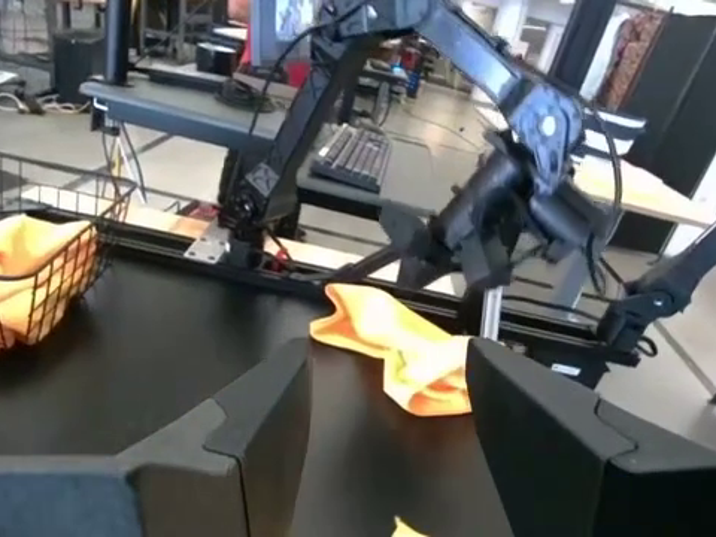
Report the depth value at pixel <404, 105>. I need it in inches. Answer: About 209.9 in.
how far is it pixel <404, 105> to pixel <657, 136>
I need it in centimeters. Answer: About 253.9 cm.
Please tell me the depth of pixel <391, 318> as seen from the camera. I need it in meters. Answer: About 0.635 m.
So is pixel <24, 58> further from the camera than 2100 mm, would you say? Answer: Yes.
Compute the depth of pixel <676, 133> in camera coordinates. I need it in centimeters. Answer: About 364.2 cm.
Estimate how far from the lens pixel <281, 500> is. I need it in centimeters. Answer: About 7.8 cm.
